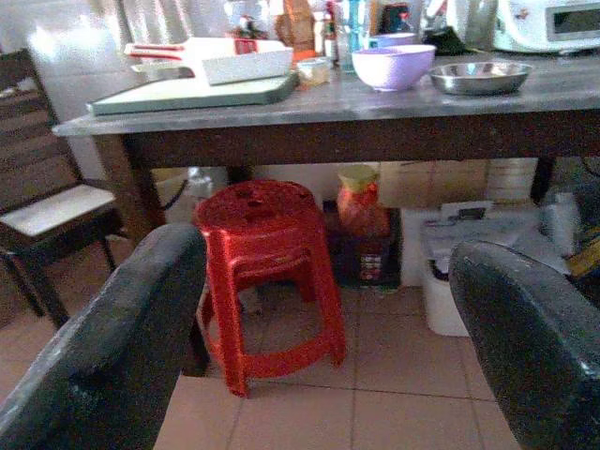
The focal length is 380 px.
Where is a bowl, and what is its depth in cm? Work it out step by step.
Pixel: (392, 67)
Edges: (355, 71), (431, 65)
Apparent span = √((431 - 355)² + (71 - 65)²) = 76 px
Physical span ≈ 12.4 cm
Depth = focal length × physical span / apparent span = 380 × 12.4 / 76 = 62.0 cm
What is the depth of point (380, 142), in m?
0.609
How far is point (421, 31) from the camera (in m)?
1.059
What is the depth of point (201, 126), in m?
0.615
